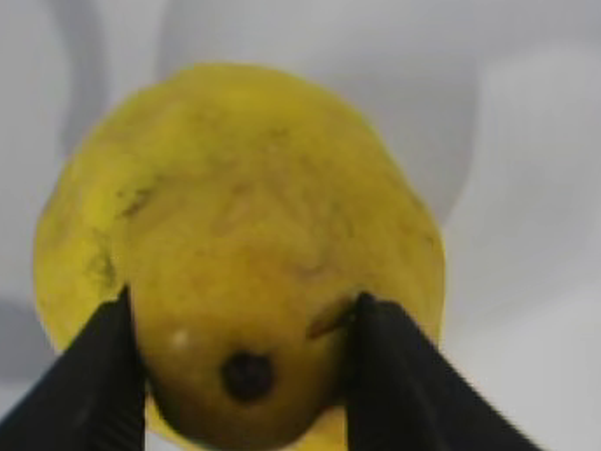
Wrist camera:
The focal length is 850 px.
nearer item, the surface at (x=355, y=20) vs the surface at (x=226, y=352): The surface at (x=226, y=352)
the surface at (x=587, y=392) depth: 7.9in
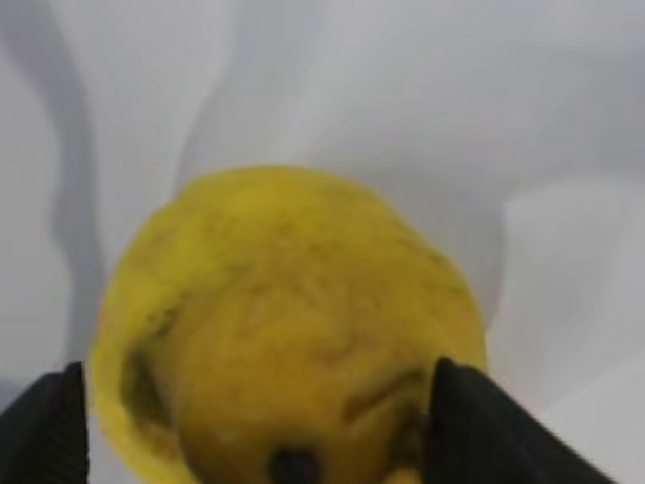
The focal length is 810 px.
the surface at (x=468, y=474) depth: 4.0in
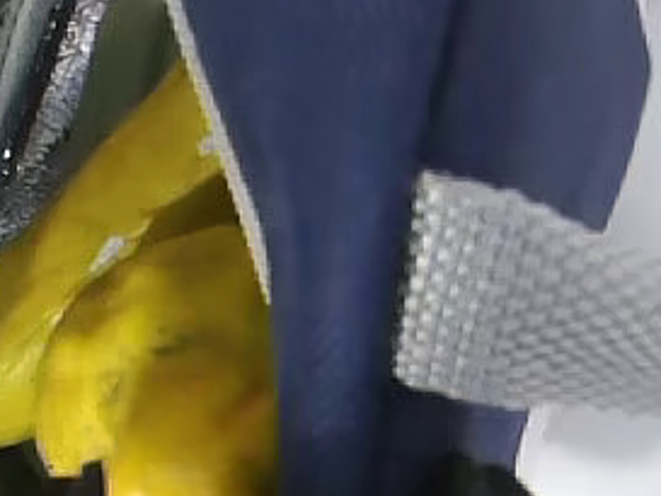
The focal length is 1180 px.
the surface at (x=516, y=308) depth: 4.2in
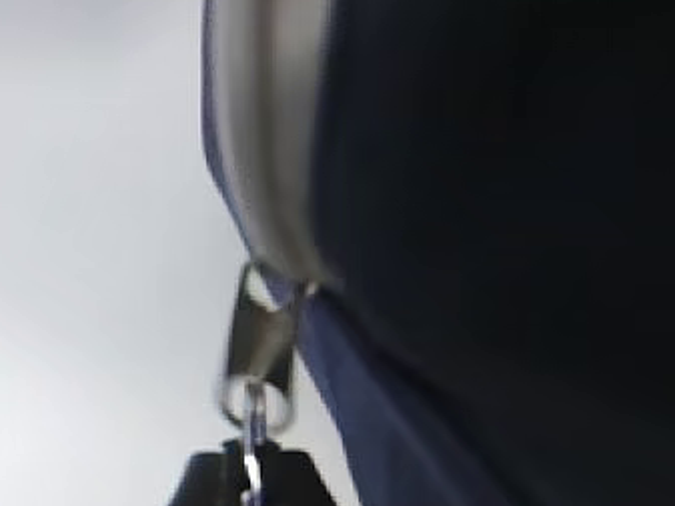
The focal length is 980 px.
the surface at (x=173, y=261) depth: 8.8in
